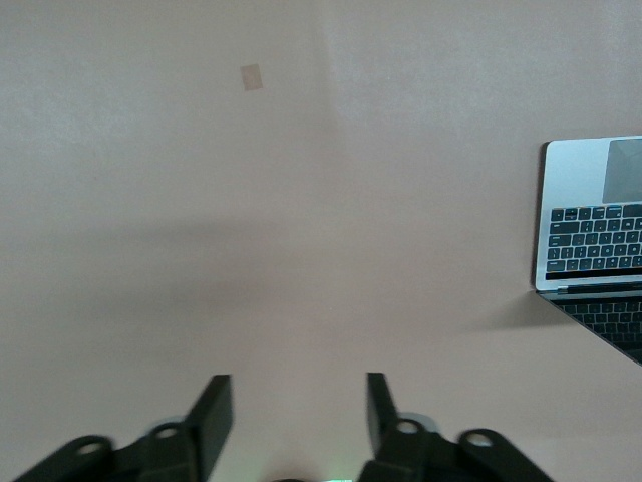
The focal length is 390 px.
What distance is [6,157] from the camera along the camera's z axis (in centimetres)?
52.0

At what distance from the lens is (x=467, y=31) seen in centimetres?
48.2

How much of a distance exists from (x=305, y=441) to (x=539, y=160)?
553mm

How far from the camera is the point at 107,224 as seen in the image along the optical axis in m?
0.543

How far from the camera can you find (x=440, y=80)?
496mm

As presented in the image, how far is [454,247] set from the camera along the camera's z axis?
552 mm

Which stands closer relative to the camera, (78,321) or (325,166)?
(325,166)

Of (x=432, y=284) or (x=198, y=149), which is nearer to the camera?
(x=198, y=149)

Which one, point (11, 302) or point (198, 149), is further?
point (11, 302)

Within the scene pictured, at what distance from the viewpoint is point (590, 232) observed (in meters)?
0.539

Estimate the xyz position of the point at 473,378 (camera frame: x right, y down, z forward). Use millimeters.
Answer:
(234, 207, 605)

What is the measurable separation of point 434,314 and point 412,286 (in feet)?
0.187

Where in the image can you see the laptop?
(592, 215)

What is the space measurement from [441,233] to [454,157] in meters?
0.105

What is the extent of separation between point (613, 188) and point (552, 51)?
0.200m

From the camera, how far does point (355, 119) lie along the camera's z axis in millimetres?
508

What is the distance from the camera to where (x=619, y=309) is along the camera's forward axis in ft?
1.652

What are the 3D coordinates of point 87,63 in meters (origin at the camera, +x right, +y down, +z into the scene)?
(-0.301, -0.231, 0.491)
